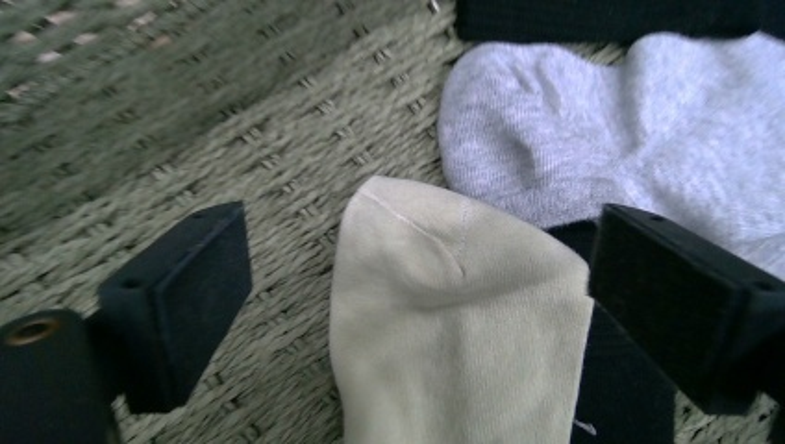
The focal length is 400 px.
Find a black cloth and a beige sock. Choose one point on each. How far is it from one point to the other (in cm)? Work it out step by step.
Black cloth: at (624, 409), depth ≈ 13.0 cm
Beige sock: at (461, 309), depth ≈ 12.0 cm
Gap in the image plane ≈ 6.6 cm
Depth gap = 13.0 − 12.0 = 1.0 cm
Straight-line distance = √(gap in the image plane² + depth gap²) = √(6.6² + 1.0²) = 6.7 cm
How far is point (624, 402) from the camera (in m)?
0.131
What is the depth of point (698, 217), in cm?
12.3
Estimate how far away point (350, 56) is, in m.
0.137
